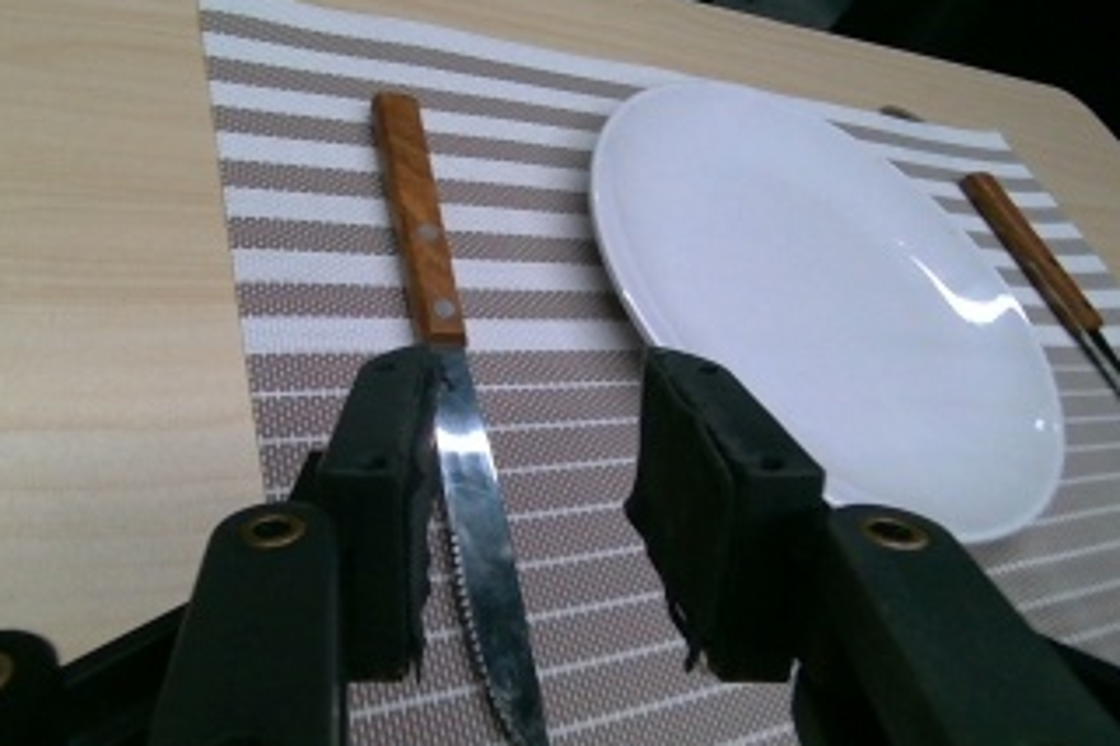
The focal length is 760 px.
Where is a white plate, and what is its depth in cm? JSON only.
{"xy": [799, 271], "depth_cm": 29.1}
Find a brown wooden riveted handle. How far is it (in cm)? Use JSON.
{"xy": [411, 190], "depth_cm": 23.3}
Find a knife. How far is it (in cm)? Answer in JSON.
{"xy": [488, 593], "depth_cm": 17.8}
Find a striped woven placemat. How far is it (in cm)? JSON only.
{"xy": [1107, 572], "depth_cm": 27.2}
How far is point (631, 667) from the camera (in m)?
0.185
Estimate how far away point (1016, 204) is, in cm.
40.8
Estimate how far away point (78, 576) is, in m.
0.152
